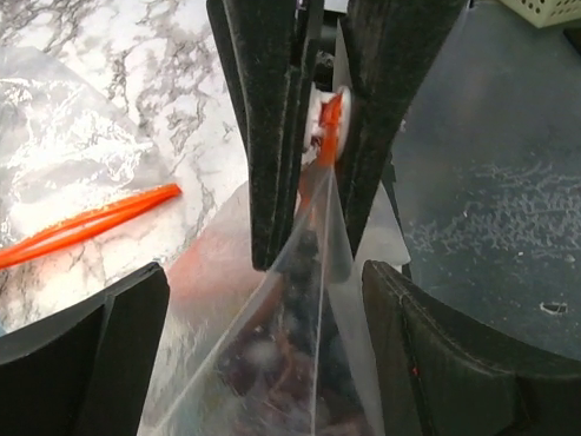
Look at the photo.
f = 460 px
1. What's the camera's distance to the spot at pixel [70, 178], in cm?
about 48.3 centimeters
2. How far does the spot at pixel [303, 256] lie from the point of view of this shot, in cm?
about 10.3 centimeters
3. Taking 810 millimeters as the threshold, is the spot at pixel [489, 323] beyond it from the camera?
no
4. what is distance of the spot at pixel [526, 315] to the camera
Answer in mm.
about 434 millimeters
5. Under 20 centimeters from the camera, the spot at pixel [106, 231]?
no
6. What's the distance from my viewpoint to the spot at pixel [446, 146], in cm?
about 54.8 centimeters
